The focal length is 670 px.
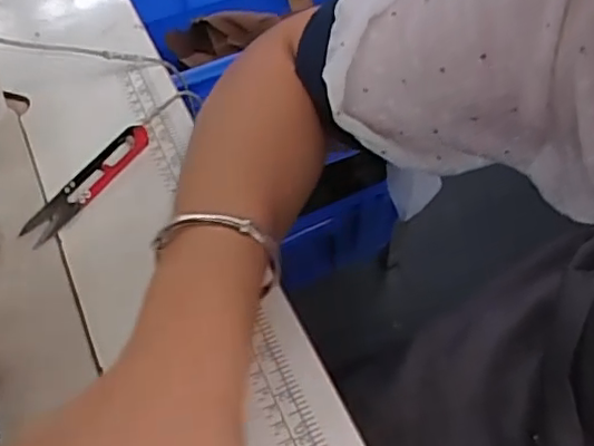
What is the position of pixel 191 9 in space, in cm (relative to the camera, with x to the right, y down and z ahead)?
(-14.6, -29.4, 91.8)

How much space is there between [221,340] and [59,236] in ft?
0.641

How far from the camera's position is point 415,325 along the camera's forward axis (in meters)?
1.113

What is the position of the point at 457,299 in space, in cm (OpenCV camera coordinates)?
(27.7, 13.2, 115.8)

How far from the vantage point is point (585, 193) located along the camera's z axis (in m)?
0.419

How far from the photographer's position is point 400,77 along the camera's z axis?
1.120 feet

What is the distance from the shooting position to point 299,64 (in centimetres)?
37.2

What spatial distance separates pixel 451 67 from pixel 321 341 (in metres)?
0.812

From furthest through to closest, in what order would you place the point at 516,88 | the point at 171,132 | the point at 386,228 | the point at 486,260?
1. the point at 486,260
2. the point at 386,228
3. the point at 171,132
4. the point at 516,88

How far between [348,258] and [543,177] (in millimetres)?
654

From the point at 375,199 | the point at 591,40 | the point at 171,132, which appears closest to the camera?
the point at 591,40

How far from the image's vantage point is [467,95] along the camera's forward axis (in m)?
0.331

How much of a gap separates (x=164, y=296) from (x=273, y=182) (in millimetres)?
123

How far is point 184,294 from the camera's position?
0.923 ft

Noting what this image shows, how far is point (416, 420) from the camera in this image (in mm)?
502

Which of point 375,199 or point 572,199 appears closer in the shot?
point 572,199

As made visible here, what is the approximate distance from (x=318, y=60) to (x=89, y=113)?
7.27 inches

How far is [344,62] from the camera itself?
1.107 feet

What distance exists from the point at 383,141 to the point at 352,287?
2.766 feet

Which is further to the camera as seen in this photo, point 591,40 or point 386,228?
point 386,228

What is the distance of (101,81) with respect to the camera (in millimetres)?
493

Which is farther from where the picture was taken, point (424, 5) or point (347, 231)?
point (347, 231)

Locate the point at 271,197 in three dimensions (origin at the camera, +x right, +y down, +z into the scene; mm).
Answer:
(-15, -15, 388)
